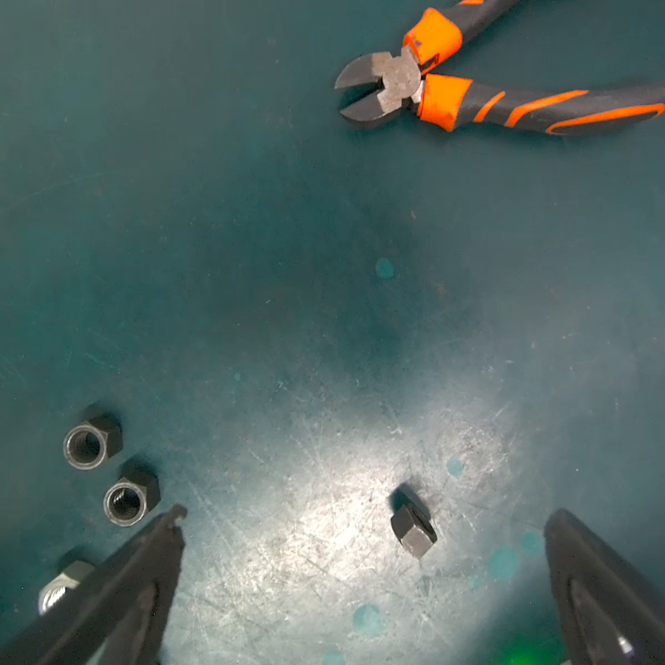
**Suppose the small black nut at (x=414, y=532) gets towed away from the dark nut at (x=93, y=439). Which side of the small black nut at (x=414, y=532) is at the front, left or right?
1: left 2: right**
2

**If this photo were mirrored left-to-right, would the dark nut at (x=93, y=439) then appear to the left of the small black nut at (x=414, y=532)?
1: yes 2: no**
2

